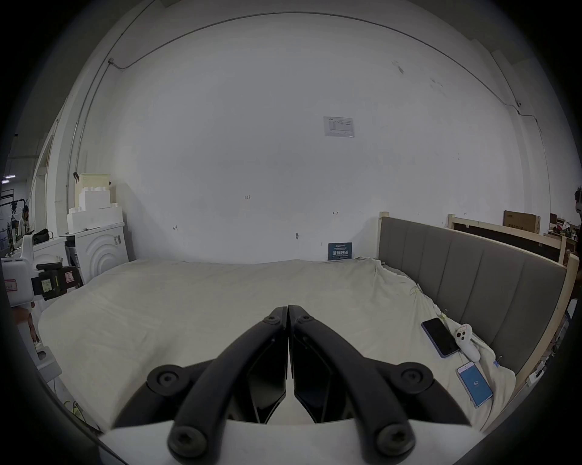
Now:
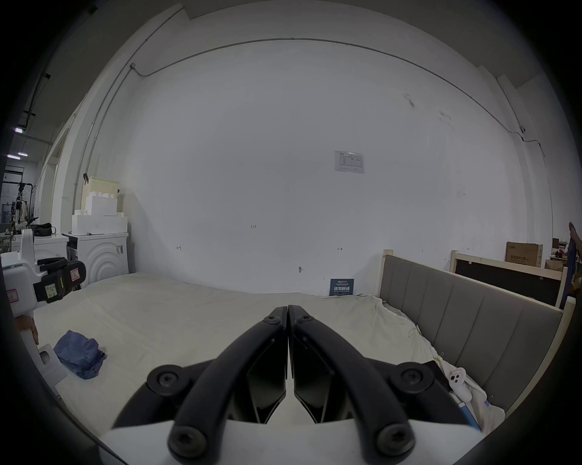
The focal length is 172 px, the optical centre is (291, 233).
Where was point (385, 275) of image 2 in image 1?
[382, 236]
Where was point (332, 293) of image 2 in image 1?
[331, 258]
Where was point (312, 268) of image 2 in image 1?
[309, 234]
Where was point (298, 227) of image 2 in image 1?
[291, 193]
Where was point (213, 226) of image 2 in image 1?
[207, 201]
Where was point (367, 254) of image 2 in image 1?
[363, 217]
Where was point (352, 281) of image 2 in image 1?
[350, 244]
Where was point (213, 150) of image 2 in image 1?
[201, 127]
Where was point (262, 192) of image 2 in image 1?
[253, 162]
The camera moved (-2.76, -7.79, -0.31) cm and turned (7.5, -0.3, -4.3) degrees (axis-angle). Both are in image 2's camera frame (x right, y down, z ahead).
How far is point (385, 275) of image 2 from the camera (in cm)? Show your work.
Match in image 1: (382, 236)
Lens distortion: too large to triangulate
Depth by eye: about 103.2 cm
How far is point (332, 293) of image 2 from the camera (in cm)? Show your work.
Match in image 1: (331, 258)
Lens distortion: small
With the camera's turn undone = (331, 258) rotated by (-7.5, 0.3, 4.3) degrees = (330, 285)
Disparity in y = 285 - 293 = -8 px, too small to triangulate
Depth by eye: about 120.0 cm
